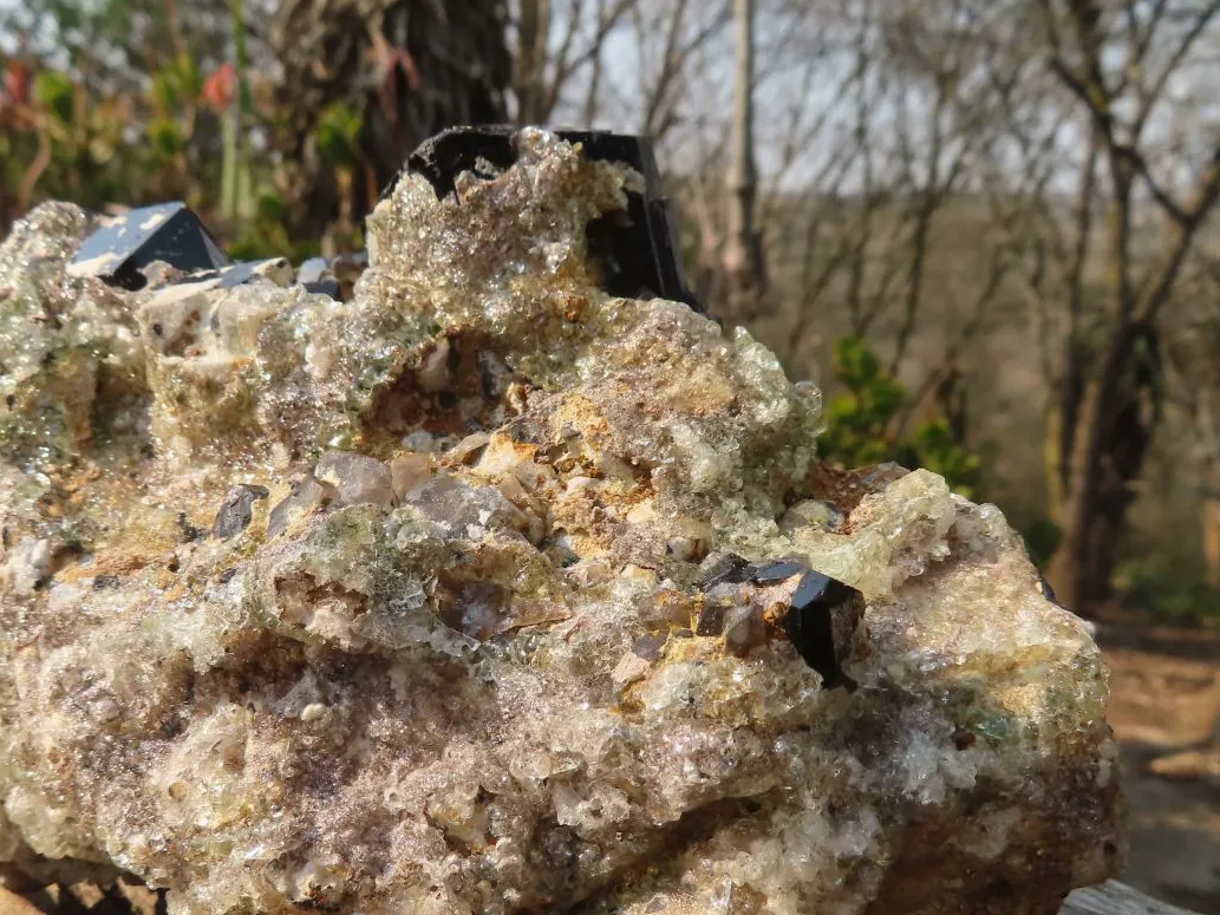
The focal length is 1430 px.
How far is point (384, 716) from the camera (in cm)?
19.3
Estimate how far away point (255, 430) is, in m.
0.22
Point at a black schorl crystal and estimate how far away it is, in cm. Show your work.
Location: (612, 235)
Edge pixels: (441, 132), (699, 306)
Size in the image = √((699 - 441)² + (306 - 132)²) = 311 px
Actual size ≈ 4.7 cm
Distance = focal length · actual size / size in the image = 1430 · 4.7 / 311 = 21.6 cm
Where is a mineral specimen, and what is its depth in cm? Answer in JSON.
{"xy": [454, 614], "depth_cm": 19.5}
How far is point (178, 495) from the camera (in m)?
0.22
